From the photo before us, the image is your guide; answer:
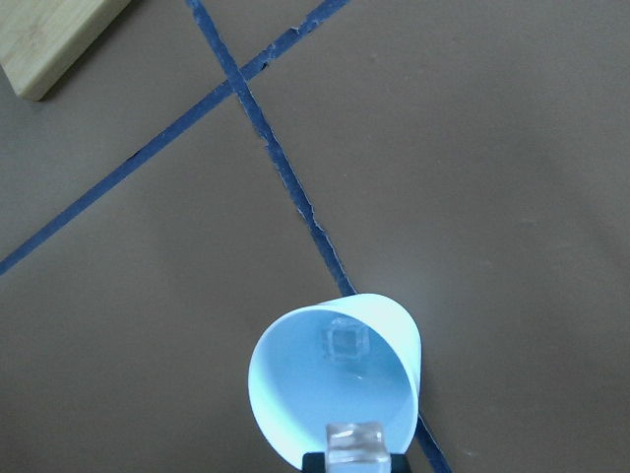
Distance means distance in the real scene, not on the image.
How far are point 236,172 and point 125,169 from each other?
0.303 feet

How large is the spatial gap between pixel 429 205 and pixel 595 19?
0.12m

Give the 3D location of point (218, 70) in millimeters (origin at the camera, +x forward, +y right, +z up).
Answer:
(297, -64, 107)

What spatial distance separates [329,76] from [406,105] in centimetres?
5.0

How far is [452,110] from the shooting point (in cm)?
24.8

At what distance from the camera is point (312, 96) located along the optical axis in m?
0.28

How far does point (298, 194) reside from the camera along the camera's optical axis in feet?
0.93

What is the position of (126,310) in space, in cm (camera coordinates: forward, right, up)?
(33.9, -14.1, -5.7)

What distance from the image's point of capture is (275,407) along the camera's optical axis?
0.22 meters

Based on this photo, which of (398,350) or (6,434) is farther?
(6,434)

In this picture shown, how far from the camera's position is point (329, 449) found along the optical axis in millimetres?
142

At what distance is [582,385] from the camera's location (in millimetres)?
235

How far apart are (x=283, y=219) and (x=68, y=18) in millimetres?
213

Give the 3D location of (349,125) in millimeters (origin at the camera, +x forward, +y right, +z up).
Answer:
(268, 20, 64)

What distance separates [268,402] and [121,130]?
225 mm

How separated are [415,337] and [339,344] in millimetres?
46

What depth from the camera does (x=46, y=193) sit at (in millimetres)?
359

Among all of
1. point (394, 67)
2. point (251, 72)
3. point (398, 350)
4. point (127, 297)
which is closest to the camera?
point (398, 350)

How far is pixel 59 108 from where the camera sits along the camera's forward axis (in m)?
0.35

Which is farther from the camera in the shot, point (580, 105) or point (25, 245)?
point (25, 245)

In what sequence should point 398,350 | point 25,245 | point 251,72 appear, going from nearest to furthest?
1. point 398,350
2. point 251,72
3. point 25,245

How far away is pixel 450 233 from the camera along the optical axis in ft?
0.83

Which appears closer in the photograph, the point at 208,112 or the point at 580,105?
the point at 580,105
